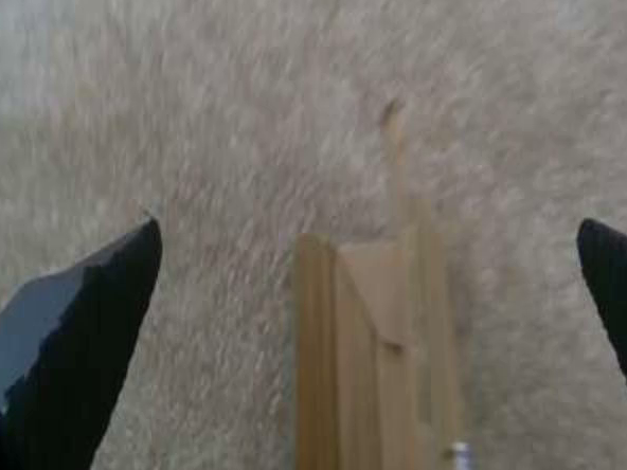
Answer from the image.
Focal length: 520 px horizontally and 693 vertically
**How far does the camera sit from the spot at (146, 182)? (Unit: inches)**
8.6 in

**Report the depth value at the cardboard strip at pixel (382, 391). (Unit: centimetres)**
16.8 cm

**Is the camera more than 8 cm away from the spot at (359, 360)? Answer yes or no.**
Yes

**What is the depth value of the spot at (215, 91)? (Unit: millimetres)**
230 mm

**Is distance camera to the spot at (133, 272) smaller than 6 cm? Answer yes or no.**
No

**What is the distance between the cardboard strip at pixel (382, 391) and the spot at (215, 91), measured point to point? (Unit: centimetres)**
12.6 cm

